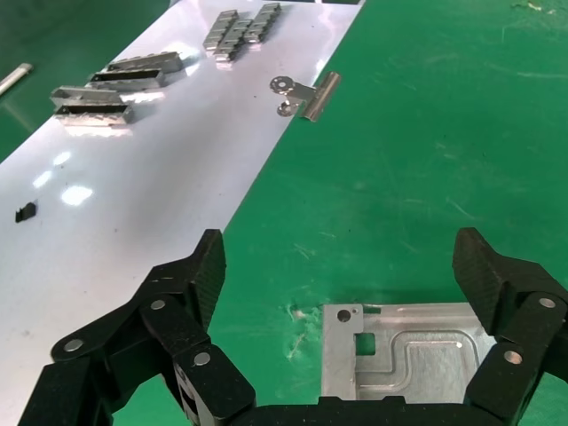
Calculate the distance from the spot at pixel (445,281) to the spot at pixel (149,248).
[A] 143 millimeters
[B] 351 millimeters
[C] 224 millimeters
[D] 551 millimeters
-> B
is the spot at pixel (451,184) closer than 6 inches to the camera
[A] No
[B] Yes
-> A
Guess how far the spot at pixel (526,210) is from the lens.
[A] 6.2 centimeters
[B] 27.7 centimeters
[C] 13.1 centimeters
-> B
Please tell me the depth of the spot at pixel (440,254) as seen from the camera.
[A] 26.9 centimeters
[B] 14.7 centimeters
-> A
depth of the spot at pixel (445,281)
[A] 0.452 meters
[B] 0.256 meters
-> B
